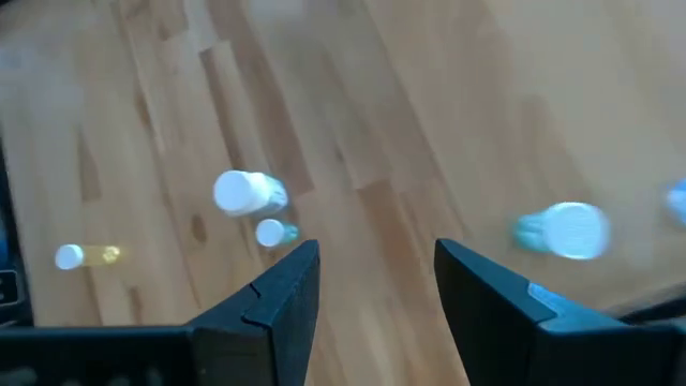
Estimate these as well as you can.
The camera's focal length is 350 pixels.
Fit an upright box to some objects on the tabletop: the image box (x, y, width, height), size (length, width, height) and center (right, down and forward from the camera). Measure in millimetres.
white bottle: [213, 170, 75, 47], [52, 42, 83], [-89, 5, 370] mm

